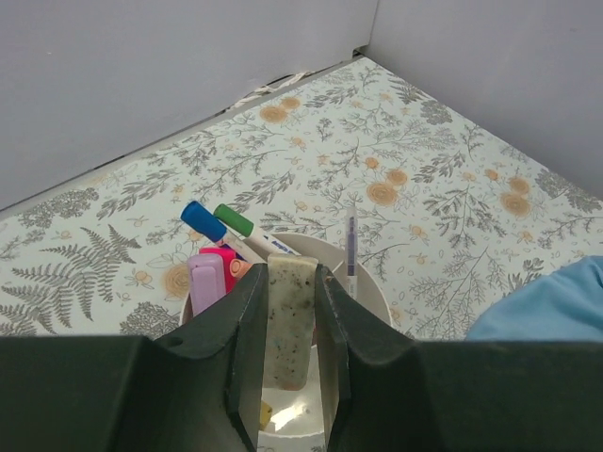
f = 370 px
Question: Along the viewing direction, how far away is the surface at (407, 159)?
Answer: I'd estimate 0.514 metres.

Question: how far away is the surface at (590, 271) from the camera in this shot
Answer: Approximately 0.393 metres.

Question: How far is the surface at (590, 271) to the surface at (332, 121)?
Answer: Around 0.369 metres, point to point.

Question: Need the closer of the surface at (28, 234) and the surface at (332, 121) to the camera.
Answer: The closer one is the surface at (28, 234).

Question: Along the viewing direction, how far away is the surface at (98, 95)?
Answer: It's about 0.419 metres away.

